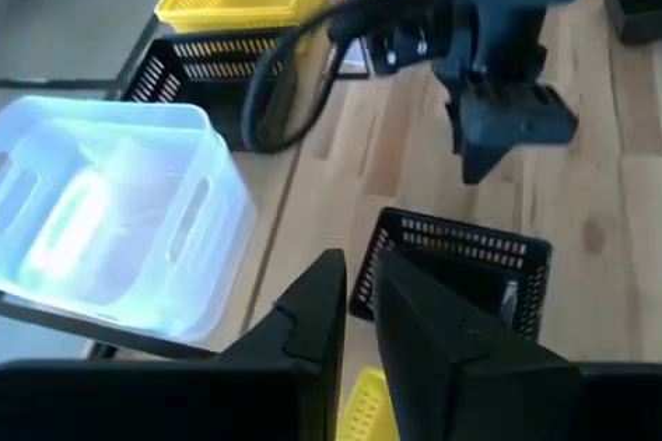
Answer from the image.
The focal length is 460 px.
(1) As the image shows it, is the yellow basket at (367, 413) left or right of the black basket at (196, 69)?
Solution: right
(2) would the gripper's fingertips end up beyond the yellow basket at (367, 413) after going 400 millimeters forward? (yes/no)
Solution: Yes
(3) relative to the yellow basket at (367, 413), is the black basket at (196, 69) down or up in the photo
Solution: up
